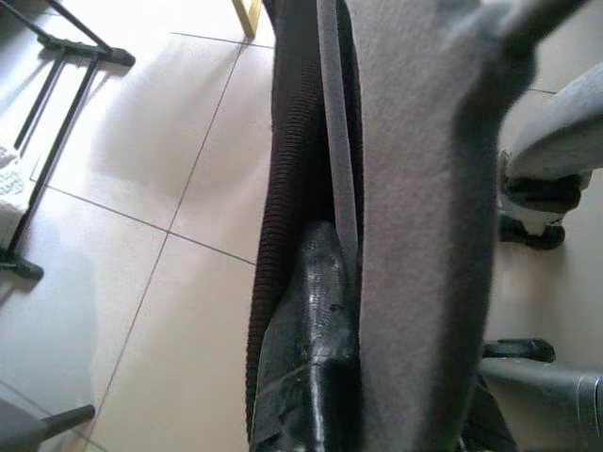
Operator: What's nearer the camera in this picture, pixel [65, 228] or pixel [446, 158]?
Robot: pixel [446, 158]
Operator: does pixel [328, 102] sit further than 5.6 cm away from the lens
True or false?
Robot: true
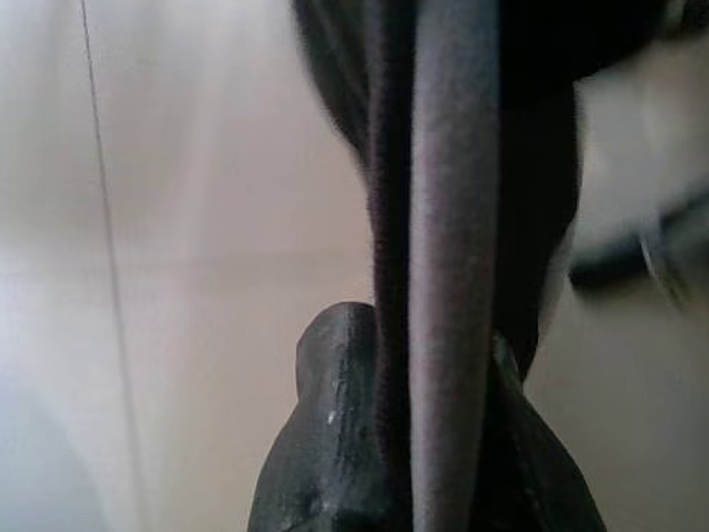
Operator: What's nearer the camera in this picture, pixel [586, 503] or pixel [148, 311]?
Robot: pixel [586, 503]
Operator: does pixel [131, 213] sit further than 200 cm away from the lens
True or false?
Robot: false
